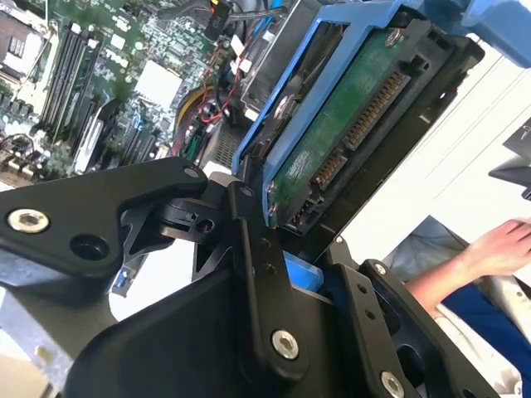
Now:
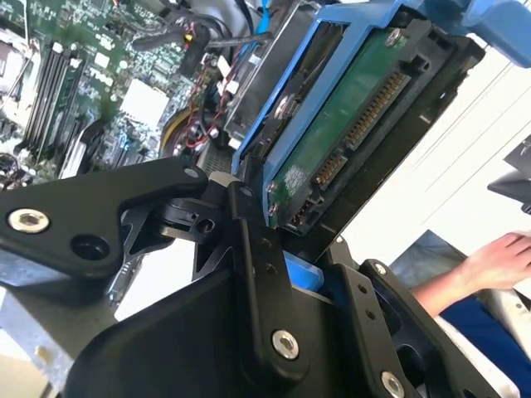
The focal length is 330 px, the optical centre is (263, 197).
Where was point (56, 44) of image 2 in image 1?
[74, 25]
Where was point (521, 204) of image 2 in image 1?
[523, 189]
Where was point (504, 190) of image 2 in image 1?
[505, 175]
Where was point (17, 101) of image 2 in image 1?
[34, 82]
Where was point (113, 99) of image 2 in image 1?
[127, 80]
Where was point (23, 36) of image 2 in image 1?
[43, 17]
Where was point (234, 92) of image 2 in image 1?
[247, 71]
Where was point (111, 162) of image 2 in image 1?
[124, 144]
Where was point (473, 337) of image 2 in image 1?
[474, 325]
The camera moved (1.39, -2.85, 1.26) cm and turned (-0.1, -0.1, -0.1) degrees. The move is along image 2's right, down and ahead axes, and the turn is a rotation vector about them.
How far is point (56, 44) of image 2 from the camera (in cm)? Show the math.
Same point in image 1: (74, 25)
Lens distortion: small
Corrected for the turn = (74, 25) rotated by (0.1, 0.1, 0.1) degrees = (75, 24)
Disparity in y = 24 - 44 = -20 px
Pixels from centre = 24 - 197 = -173 px
Depth = (focal length * move down - pixels from centre * move ahead) / disparity = (330 * (-2.85) - (-173) * 1.26) / (-20) = (-940.5 - (-217.98)) / (-20) = -722.52 / (-20) = 36.1 cm
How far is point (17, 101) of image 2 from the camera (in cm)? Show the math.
Same point in image 1: (34, 82)
Lens distortion: small
Corrected for the turn = (34, 82) rotated by (0.1, 0.1, 0.1) degrees = (35, 81)
Disparity in y = 81 - 101 = -20 px
Pixels from centre = 81 - 197 = -116 px
Depth = (focal length * move down - pixels from centre * move ahead) / disparity = (330 * (-2.85) - (-116) * 1.26) / (-20) = (-940.5 - (-146.16)) / (-20) = -794.34 / (-20) = 39.7 cm
